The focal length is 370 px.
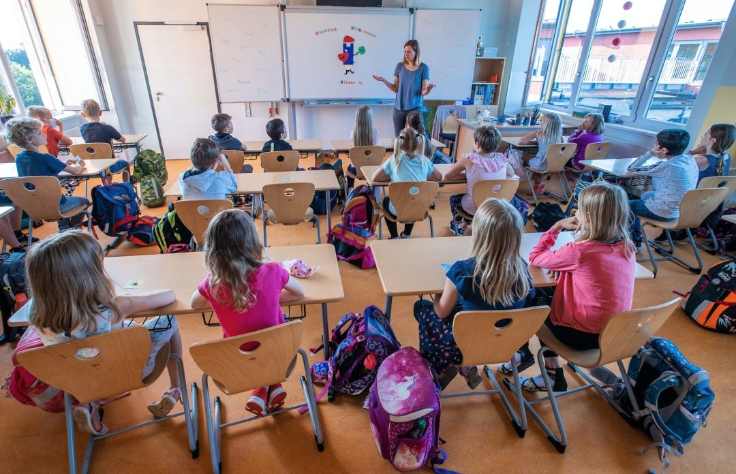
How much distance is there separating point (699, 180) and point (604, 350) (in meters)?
2.74

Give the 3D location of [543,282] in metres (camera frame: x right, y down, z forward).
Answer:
(0.81, 0.21, 1.73)

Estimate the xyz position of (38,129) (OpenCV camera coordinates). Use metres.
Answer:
(-2.69, -0.88, 3.06)

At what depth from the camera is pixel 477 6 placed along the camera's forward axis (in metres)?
6.20

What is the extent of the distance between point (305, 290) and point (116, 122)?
5.95 meters

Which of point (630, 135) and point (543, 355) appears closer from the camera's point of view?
point (543, 355)

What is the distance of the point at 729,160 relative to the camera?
347cm

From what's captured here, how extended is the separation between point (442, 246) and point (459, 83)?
5.19 m

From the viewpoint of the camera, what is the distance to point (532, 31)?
6219mm

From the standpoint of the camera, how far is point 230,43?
18.0 ft

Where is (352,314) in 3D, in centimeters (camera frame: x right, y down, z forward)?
(-8, 43, 207)

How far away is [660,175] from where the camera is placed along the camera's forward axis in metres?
3.04

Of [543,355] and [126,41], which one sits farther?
[126,41]

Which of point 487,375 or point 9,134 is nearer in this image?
point 487,375

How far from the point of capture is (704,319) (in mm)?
2510

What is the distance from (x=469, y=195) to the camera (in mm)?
3146

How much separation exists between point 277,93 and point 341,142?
2107mm

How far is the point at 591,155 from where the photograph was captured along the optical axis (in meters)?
4.33

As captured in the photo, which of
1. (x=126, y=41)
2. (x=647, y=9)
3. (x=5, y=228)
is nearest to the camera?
(x=5, y=228)

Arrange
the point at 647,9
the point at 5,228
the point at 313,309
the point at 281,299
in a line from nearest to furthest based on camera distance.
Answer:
the point at 281,299
the point at 313,309
the point at 5,228
the point at 647,9

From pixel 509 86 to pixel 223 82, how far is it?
15.7 feet

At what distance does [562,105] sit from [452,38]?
84.2 inches

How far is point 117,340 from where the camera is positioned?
1.25 m
